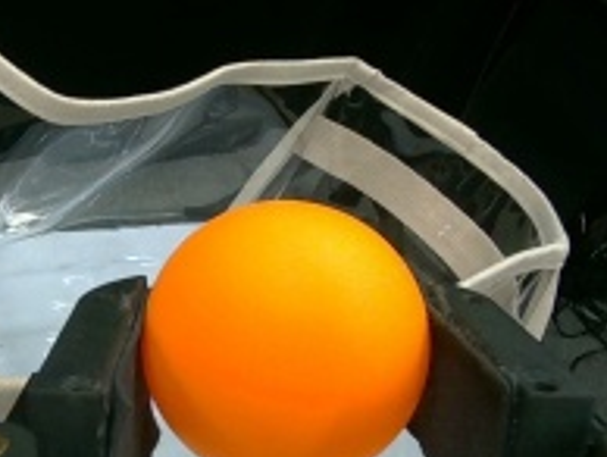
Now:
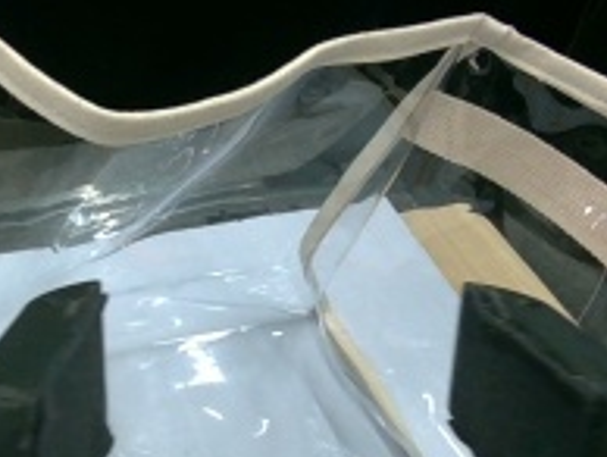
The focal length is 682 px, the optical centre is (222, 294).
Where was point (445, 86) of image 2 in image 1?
[328, 112]
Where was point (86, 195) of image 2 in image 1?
[25, 176]
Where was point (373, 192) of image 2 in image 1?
[270, 196]
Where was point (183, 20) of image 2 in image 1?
[117, 53]
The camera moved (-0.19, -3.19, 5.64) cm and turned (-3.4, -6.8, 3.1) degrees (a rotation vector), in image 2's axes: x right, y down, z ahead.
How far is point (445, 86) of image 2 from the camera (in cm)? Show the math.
Match in image 1: (328, 112)
Lens distortion: small
Without the rotation = (328, 112) rotated by (3.4, 6.8, -3.1) degrees = (404, 55)
Disparity in x = 404 − 445 = -41 px
Pixels from centre = 404 − 222 = 182 px
Depth = (focal length × move right − pixels from centre × move ahead) / disparity = (682 × (-0.19) − 182 × 5.64) / (-41) = (-129.58 − 1026.48) / (-41) = -1156.06 / (-41) = 28.2 cm
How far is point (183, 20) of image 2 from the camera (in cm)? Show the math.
Match in image 1: (117, 53)
Lens distortion: small
Without the rotation = (117, 53) rotated by (3.4, 6.8, -3.1) degrees = (183, 14)
Disparity in y = 14 − 20 = -6 px, too small to triangulate
Depth ≈ 107.9 cm
